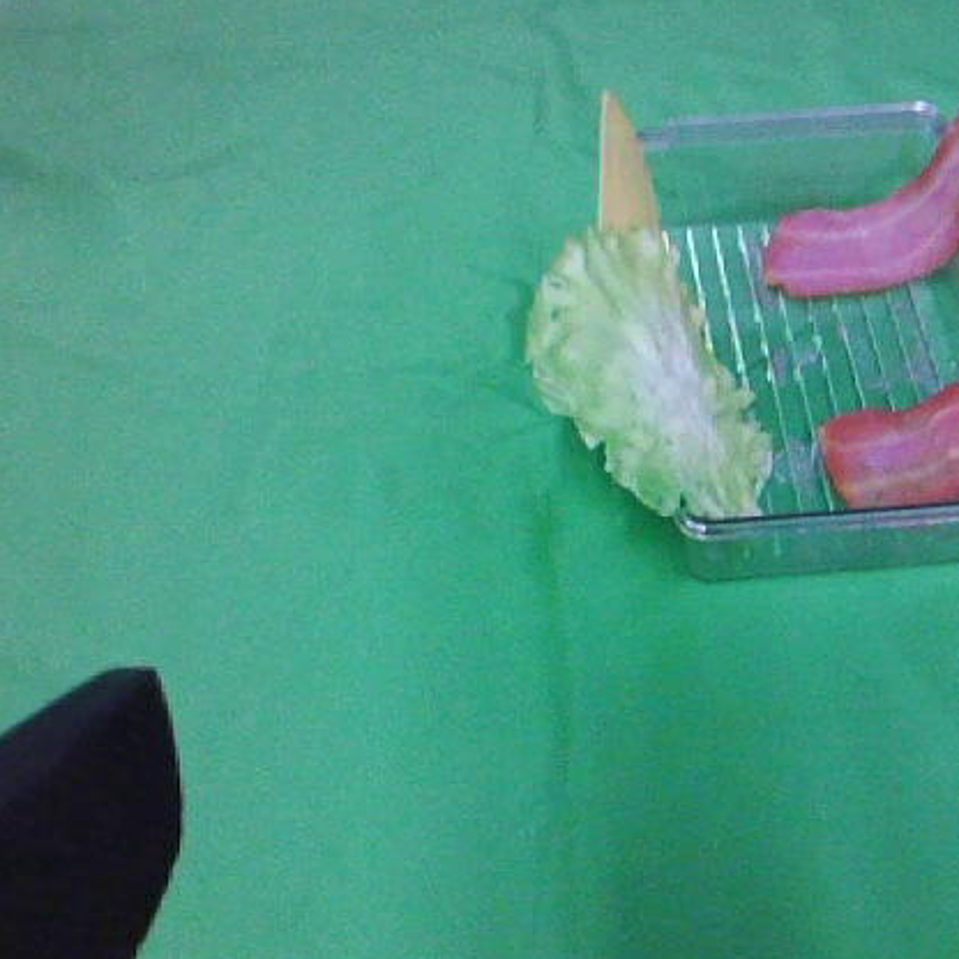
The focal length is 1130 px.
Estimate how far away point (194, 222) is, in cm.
49.6
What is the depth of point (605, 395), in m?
0.365
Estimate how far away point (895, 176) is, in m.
0.493
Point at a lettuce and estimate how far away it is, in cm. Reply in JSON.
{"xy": [621, 363], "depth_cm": 37.5}
